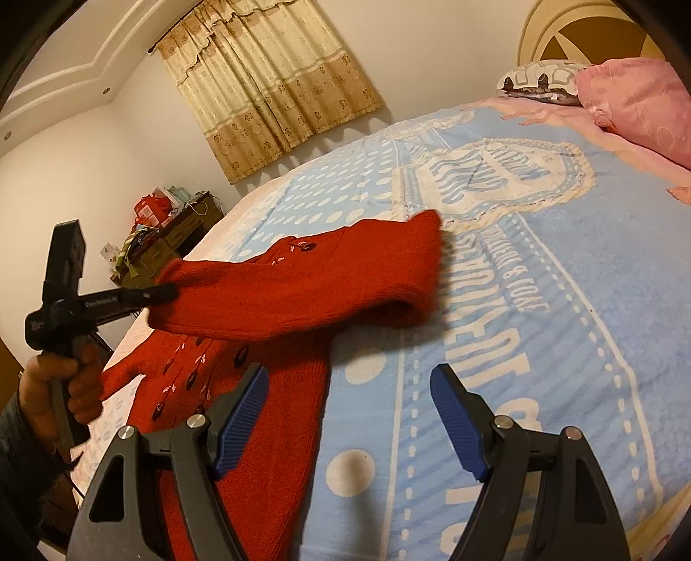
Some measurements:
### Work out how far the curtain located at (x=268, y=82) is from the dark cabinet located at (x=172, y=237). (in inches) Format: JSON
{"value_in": 60}

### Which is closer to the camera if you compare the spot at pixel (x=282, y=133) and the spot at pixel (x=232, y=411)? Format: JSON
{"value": "spot at pixel (x=232, y=411)"}

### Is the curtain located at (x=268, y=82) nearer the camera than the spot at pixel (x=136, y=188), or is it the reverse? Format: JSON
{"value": "curtain located at (x=268, y=82)"}

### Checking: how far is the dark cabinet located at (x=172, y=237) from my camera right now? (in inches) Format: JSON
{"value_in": 72}

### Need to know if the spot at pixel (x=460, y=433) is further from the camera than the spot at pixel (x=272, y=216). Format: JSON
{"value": false}

